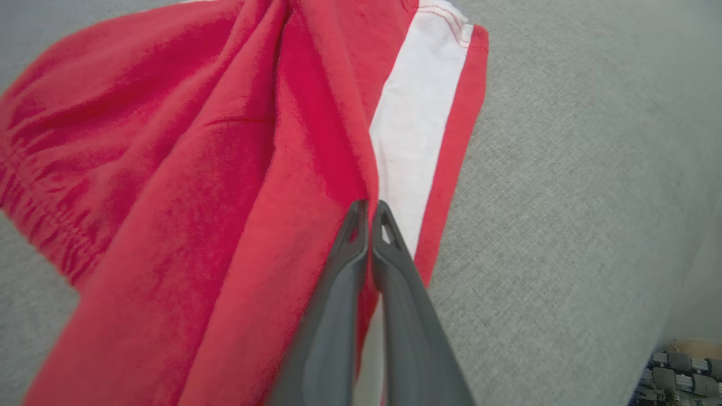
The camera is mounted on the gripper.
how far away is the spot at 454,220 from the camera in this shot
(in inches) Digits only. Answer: 5.0
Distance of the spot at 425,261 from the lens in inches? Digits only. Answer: 4.6
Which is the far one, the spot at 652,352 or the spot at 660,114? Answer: spot at 660,114
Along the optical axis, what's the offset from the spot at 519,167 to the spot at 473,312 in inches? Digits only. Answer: -1.4
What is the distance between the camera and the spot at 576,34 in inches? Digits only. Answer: 8.9
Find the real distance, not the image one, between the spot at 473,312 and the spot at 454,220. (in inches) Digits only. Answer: 1.6
